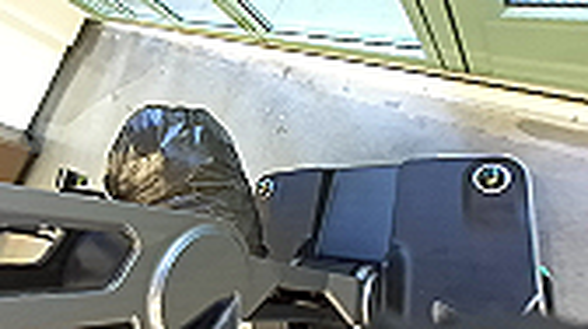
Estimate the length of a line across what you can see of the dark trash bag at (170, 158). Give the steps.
Real size ≈ 20.8 cm
Opposite edges: (119, 138), (249, 190)
Size in the image = √((249 - 119)² + (190 - 138)²) = 140 px
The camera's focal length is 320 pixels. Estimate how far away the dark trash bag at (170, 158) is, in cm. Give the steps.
Distance = focal length × real size / size in the image = 320 × 20.8 / 140 = 47.5 cm
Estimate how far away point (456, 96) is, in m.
0.937
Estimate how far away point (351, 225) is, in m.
0.734
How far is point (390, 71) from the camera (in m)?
1.100
